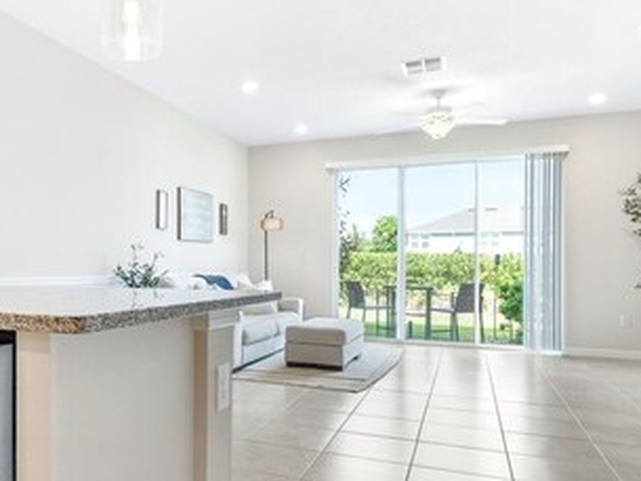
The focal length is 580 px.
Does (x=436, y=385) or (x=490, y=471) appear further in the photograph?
(x=436, y=385)

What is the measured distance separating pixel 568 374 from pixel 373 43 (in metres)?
3.56

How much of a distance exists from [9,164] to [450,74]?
3937 mm

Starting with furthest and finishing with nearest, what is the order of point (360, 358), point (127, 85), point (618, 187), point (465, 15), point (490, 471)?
point (618, 187), point (360, 358), point (127, 85), point (465, 15), point (490, 471)

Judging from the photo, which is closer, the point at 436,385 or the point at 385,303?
the point at 436,385

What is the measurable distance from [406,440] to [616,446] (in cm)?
113

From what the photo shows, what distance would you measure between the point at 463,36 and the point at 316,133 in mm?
3247

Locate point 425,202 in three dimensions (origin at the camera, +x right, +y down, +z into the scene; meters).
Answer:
(1.25, -0.48, 8.00)

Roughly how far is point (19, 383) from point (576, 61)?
556cm

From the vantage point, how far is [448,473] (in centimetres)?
302

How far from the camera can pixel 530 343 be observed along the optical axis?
7.50m

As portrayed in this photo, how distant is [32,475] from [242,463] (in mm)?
2085

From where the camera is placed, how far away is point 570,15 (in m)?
4.57

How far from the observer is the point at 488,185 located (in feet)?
25.7

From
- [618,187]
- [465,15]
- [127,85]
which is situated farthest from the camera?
[618,187]

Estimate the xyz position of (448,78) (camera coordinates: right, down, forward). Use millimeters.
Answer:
(1094, -1479, 5809)

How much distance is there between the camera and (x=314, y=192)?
8.27m

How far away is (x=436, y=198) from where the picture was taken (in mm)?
7967

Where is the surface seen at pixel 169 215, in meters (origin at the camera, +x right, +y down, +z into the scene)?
(-1.63, -0.27, 6.00)

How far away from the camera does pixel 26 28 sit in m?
3.80

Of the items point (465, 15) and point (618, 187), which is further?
point (618, 187)

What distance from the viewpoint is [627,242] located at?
290 inches

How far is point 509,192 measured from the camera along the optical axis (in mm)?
7825
